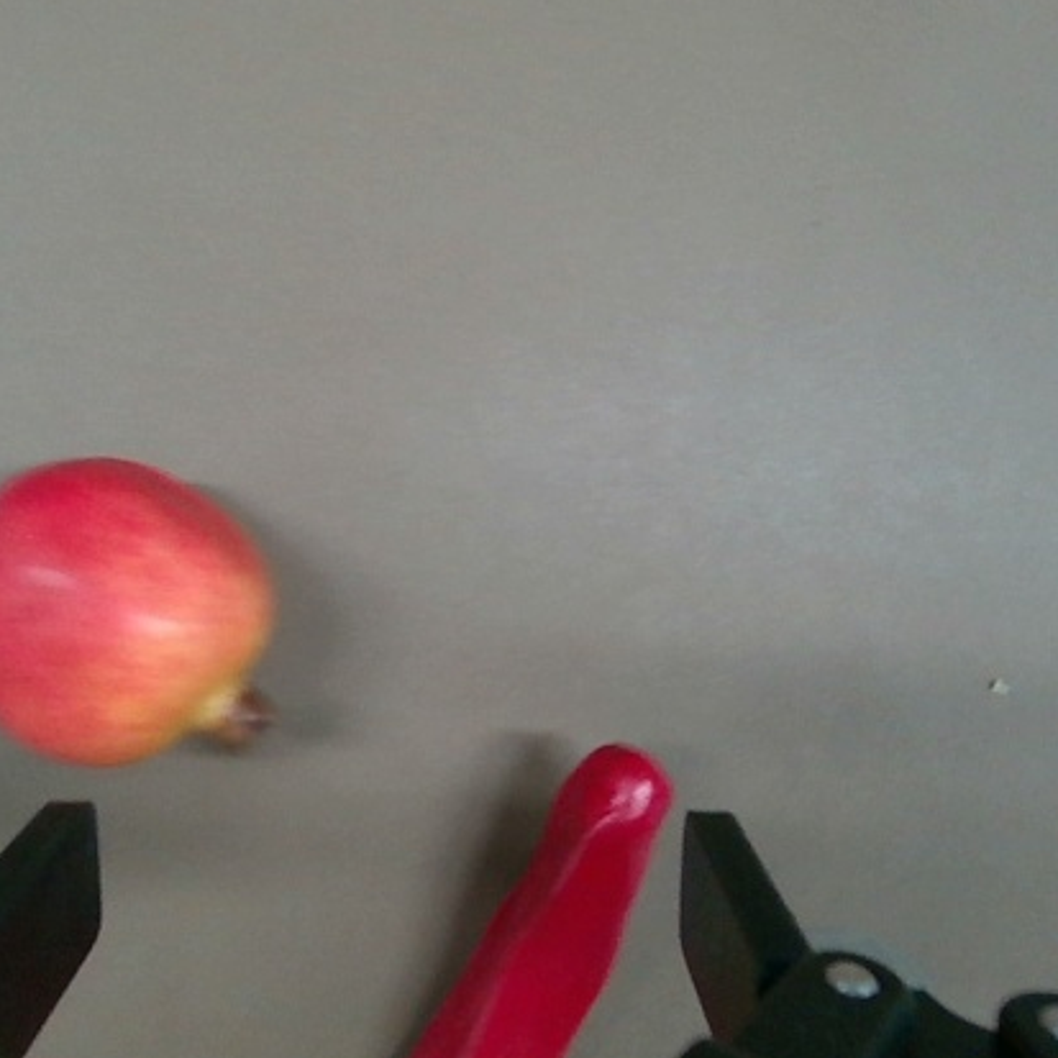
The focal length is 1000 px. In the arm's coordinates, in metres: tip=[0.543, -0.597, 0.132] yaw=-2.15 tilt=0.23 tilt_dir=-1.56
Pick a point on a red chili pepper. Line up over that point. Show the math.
Red chili pepper: at (500, 1033)
Spot straight below the gripper: (335, 719)
Gap right in the picture: about 0.039 m
Gap up in the picture: about -0.077 m
Picture right, in the arm's axes = (cos(yaw), sin(yaw)) = (cos(-2.15), sin(-2.15)) = (-0.547, -0.837)
Picture up, in the arm's axes = (-sin(yaw), cos(yaw)) = (0.837, -0.547)
Move = gap right * picture right + gap up * picture up = 0.039 * (-0.547, -0.837) + (-0.077) * (0.837, -0.547) = (-0.086, 0.009) m
Goal = tip + move = (0.543, -0.597) + (-0.086, 0.009) = (0.457, -0.588) m
Distance to move = sqrt((-0.086)^2 + 0.009^2) = 0.086 m
Lined up before moving (within 0.02 m)? 0.086 >= 0.02, so no
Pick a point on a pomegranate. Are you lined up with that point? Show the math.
Pomegranate: at (106, 616)
Spot straight below the gripper: (335, 719)
Gap right in the picture: about -0.055 m
Gap up in the picture: about 0.038 m
Picture right, in the arm's axes = (cos(yaw), sin(yaw)) = (cos(-2.15), sin(-2.15)) = (-0.547, -0.837)
Picture up, in the arm's axes = (-sin(yaw), cos(yaw)) = (0.837, -0.547)
Move = gap right * picture right + gap up * picture up = -0.055 * (-0.547, -0.837) + 0.038 * (0.837, -0.547) = (0.062, 0.025) m
Goal = tip + move = (0.543, -0.597) + (0.062, 0.025) = (0.605, -0.572) m
Distance to move = sqrt(0.062^2 + 0.025^2) = 0.067 m
Lined up (within 0.02 m)? 0.067 >= 0.02, so no
